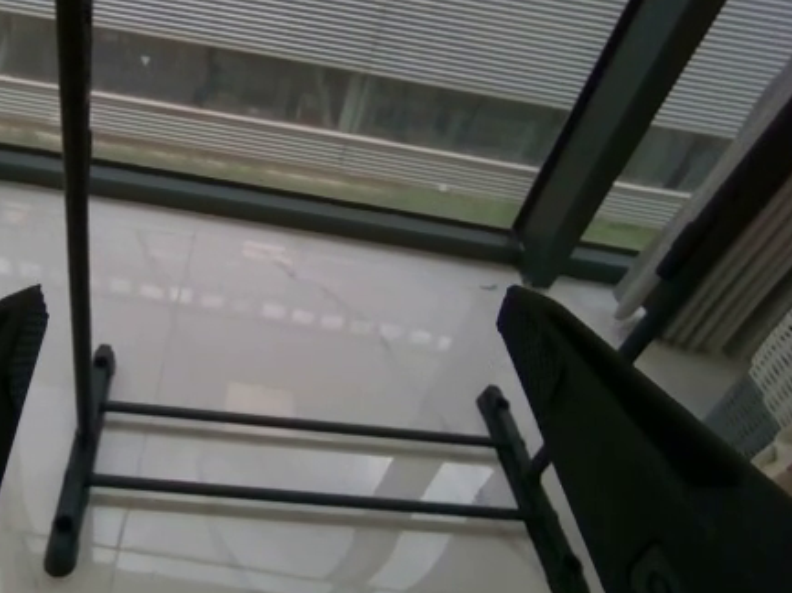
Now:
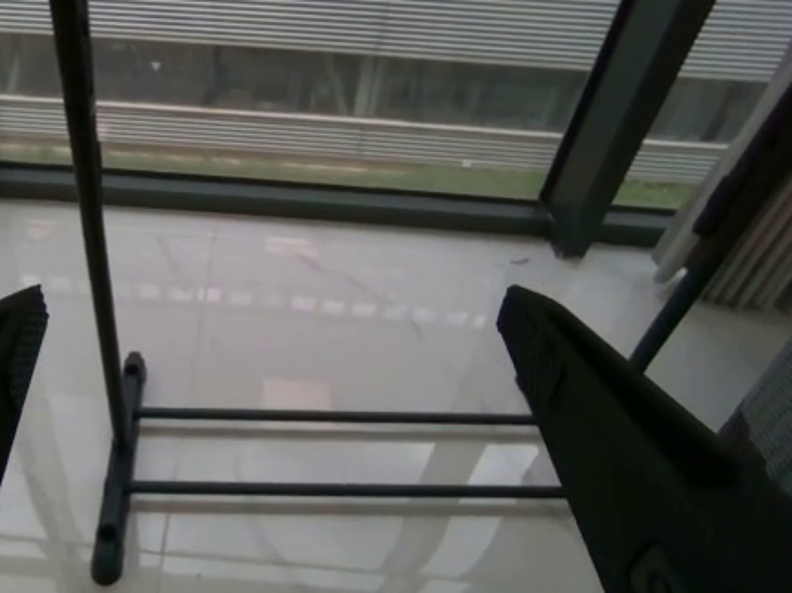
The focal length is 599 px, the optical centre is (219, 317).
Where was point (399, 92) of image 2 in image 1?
[384, 111]
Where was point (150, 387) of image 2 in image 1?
[118, 381]
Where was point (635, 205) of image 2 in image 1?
[602, 243]
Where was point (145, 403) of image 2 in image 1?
[112, 397]
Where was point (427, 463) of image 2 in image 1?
[383, 477]
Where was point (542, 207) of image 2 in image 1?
[514, 237]
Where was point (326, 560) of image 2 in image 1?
[279, 566]
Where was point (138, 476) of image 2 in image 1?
[99, 470]
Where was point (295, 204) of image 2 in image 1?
[275, 211]
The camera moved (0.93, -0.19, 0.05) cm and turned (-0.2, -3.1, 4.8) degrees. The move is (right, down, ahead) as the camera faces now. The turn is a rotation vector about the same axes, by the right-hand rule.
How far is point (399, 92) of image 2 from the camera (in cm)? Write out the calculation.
Match in image 1: (384, 111)
Lens distortion: small
Without the rotation = (384, 111) rotated by (0.2, 3.1, -4.8) degrees = (401, 91)
Parallax in x = 401 - 399 = 2 px, too small to triangulate
Depth ≈ 143.0 cm
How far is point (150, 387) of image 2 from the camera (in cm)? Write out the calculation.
Match in image 1: (118, 381)
Lens distortion: small
Without the rotation = (118, 381) rotated by (0.2, 3.1, -4.8) degrees = (157, 385)
Parallax in x = 157 - 150 = 7 px, too small to triangulate
Depth ≈ 112.9 cm
